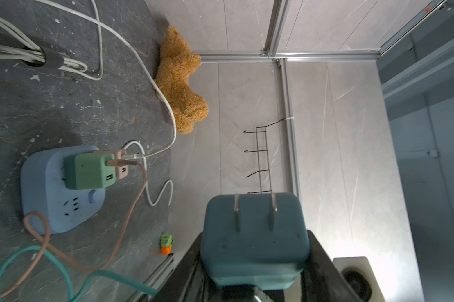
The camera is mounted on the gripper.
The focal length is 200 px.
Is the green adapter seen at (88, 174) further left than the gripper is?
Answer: Yes.
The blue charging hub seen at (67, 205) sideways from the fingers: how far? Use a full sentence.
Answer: The side offset from the fingertips to the blue charging hub seen at (67, 205) works out to 0.234 metres left.
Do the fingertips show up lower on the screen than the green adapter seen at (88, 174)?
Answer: Yes.
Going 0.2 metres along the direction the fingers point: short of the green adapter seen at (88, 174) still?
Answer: No.
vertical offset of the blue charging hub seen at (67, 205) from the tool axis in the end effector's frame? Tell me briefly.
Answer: The gripper should go 0.095 metres down.
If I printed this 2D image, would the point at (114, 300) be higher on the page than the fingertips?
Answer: No.
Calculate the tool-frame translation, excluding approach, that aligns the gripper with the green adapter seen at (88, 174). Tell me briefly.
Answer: Go 0.207 metres left and 0.062 metres down.
